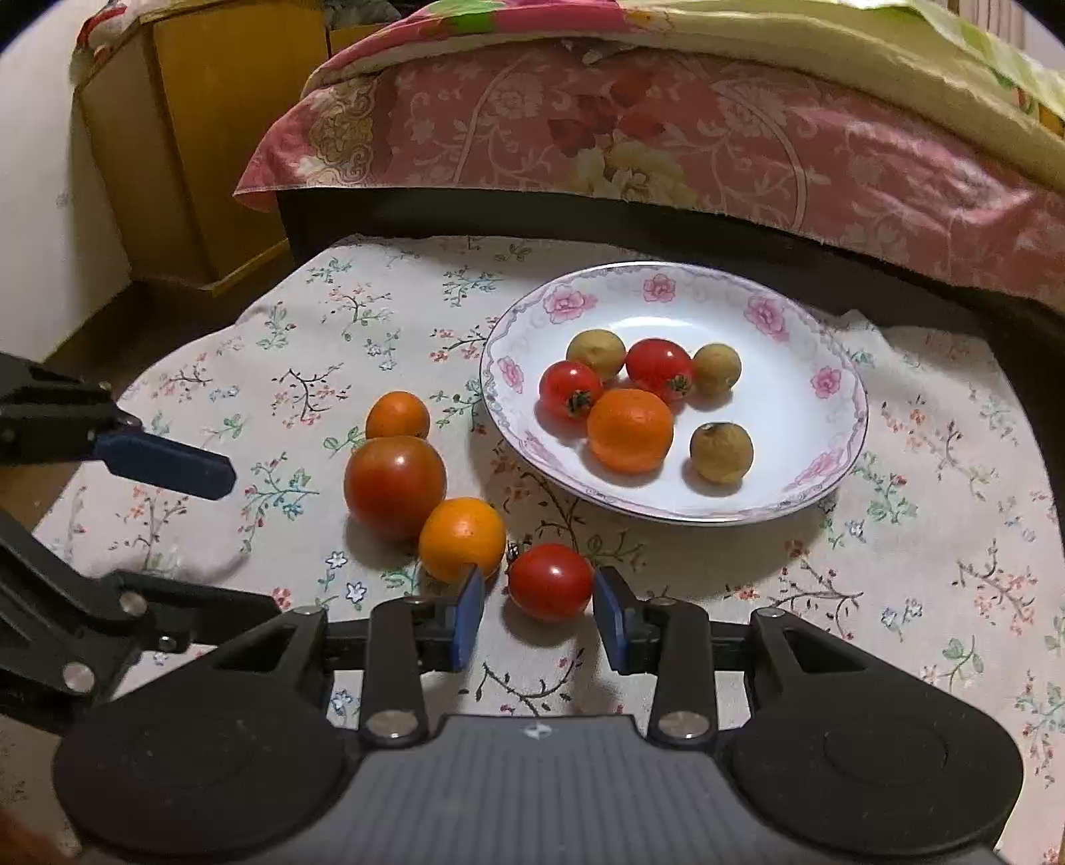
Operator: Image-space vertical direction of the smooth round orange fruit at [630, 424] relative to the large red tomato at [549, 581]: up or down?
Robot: up
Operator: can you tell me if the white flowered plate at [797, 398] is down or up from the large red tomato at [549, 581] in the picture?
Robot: up
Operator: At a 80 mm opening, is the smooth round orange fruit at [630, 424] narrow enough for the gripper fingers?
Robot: yes
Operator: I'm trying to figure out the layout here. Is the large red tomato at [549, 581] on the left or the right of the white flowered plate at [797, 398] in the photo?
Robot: left
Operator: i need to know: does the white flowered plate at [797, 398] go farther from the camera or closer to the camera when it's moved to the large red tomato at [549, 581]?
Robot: closer
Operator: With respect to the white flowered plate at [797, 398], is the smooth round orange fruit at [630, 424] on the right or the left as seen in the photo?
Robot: left
